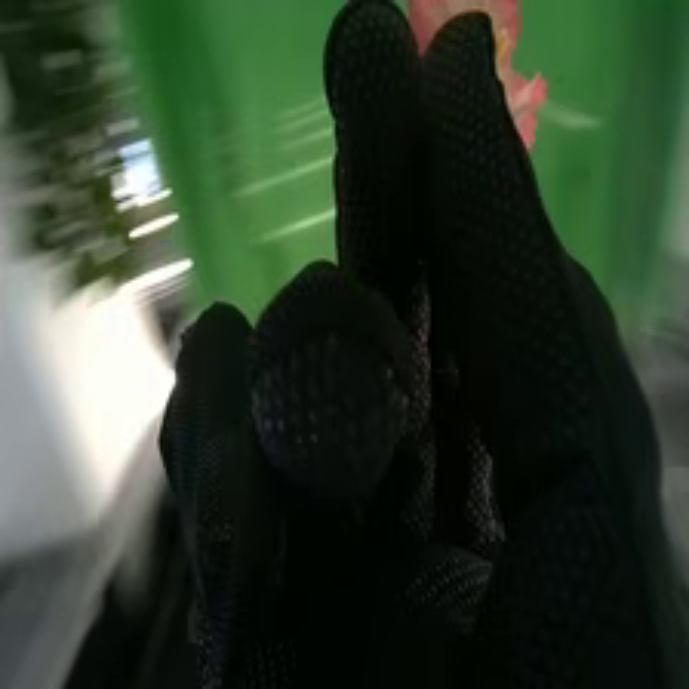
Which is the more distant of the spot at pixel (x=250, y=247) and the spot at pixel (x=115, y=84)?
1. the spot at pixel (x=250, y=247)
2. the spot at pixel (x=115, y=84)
2
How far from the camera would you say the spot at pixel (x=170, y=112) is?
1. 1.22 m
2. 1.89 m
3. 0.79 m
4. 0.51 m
1
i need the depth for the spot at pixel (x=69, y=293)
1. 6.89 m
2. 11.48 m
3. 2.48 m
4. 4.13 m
3
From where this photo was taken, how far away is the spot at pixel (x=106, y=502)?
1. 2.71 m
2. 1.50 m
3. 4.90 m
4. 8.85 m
1
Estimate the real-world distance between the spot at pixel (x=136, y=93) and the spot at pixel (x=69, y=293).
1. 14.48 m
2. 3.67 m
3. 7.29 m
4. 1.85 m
4
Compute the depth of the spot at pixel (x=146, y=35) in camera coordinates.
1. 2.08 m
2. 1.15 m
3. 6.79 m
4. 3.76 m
2
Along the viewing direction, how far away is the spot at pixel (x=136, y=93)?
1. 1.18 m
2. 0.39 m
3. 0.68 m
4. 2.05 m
1
